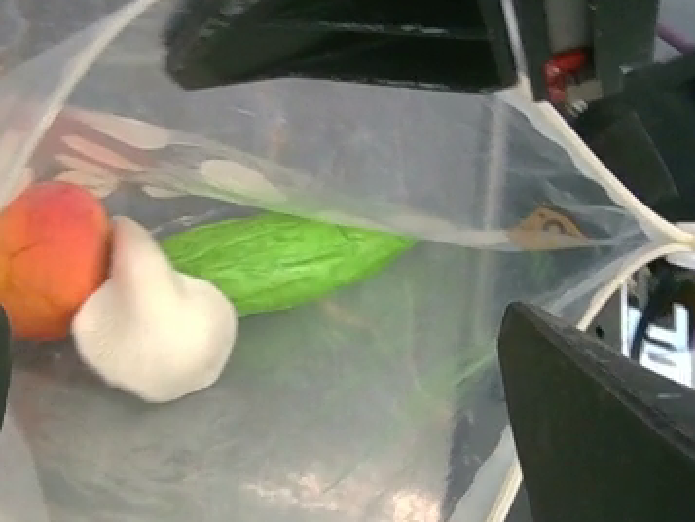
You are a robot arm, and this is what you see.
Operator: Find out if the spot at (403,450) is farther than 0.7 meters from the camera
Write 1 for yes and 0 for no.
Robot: 0
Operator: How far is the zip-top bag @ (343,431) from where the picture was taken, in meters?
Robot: I'd estimate 0.406 meters.
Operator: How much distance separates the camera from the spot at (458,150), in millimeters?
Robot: 482 millimeters.
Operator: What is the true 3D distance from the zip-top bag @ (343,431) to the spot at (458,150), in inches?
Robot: Estimated: 6.9 inches.
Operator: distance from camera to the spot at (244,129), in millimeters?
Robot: That's 442 millimeters.
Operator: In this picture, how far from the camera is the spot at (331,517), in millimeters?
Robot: The camera is 389 millimeters from the spot at (331,517).
